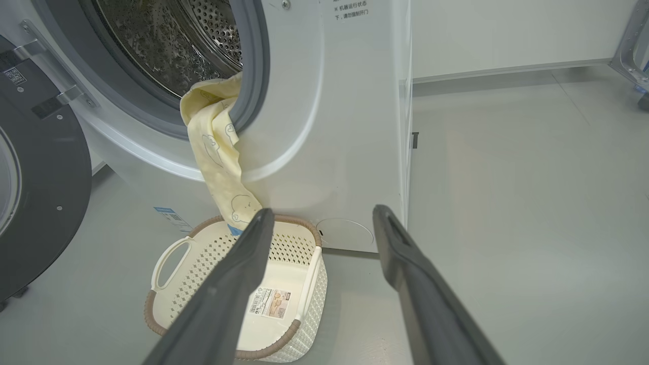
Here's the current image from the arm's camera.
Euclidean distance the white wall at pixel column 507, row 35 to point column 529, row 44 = 7.6 cm
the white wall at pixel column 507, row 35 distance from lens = 71.6 cm
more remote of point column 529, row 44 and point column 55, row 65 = Point column 529, row 44
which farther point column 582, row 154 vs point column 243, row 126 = Point column 582, row 154
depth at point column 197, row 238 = 50.3 cm
